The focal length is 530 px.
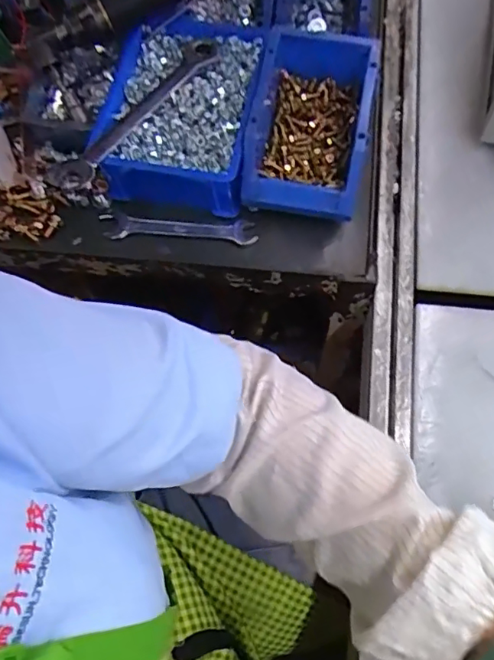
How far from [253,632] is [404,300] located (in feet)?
1.226

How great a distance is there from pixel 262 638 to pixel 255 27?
64.0 cm

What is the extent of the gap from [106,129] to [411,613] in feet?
1.647

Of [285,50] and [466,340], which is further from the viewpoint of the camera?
[285,50]

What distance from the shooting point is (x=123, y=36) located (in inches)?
23.34

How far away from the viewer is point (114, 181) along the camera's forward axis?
0.565 m

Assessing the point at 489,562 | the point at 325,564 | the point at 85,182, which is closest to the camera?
the point at 489,562

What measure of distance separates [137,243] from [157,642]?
389 mm

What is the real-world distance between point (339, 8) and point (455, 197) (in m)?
0.259

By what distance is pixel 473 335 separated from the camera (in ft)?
1.684

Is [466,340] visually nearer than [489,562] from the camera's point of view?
No

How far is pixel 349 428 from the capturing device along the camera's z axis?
302 mm

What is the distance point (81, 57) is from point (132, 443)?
511 mm

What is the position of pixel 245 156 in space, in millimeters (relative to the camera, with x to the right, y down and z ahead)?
(0, -163, 528)

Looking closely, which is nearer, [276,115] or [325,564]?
[325,564]

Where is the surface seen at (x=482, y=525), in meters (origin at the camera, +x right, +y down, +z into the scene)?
(0.120, 0.100, 0.255)

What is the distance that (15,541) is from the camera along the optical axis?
0.197 m

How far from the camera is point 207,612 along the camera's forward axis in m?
0.486

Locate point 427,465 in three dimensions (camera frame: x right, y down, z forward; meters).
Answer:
(0.163, 0.122, 0.461)

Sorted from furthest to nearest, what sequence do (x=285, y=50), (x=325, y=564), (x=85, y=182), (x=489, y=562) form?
(x=285, y=50), (x=85, y=182), (x=325, y=564), (x=489, y=562)

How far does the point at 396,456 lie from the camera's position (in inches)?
11.76

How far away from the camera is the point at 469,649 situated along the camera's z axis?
235mm

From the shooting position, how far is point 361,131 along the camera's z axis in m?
0.509
